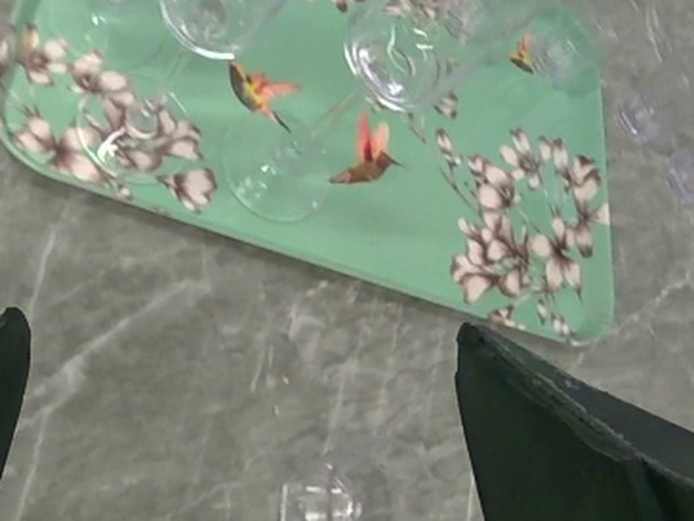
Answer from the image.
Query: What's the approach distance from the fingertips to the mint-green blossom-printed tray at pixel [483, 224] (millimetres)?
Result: 271 millimetres
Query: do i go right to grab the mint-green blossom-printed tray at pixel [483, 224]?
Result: yes
